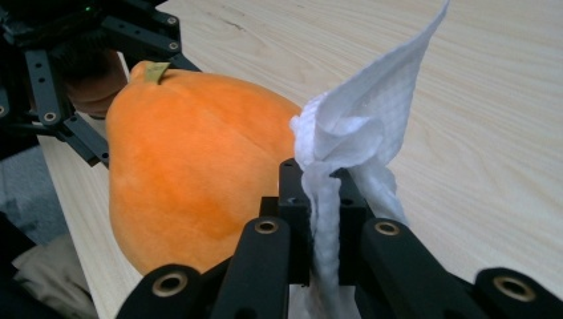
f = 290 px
Q: Find the distance between the spot at pixel (157, 32) and the camera.
A: 194 millimeters
B: 99 millimeters
C: 50 millimeters
D: 380 millimeters
A: A: 194 millimeters
Q: Can you tell me which is farther away, the white wipe at (361, 125) or the spot at pixel (280, 305)?
A: the white wipe at (361, 125)
B: the spot at pixel (280, 305)
A: A: the white wipe at (361, 125)
Q: Compute the depth of the spot at pixel (166, 200) in camera coordinates.
A: 242 millimeters
B: 112 millimeters
A: B: 112 millimeters
Q: depth of the spot at pixel (316, 287)
A: 295 millimeters
B: 152 millimeters
C: 79 millimeters
A: C: 79 millimeters
Q: Distance, the spot at pixel (280, 305) to the white wipe at (361, 125)?
A: 43 millimeters
B: 22 millimeters
C: 31 millimeters
D: 61 millimeters
A: D: 61 millimeters
Q: i need the depth for the spot at pixel (303, 52)
A: 314 millimeters
B: 488 millimeters
C: 760 millimeters
D: 1183 millimeters
A: A: 314 millimeters
Q: How much distance separates the camera from the spot at pixel (549, 181)?
A: 122 millimeters
B: 56 millimeters
C: 83 millimeters
D: 179 millimeters
A: D: 179 millimeters
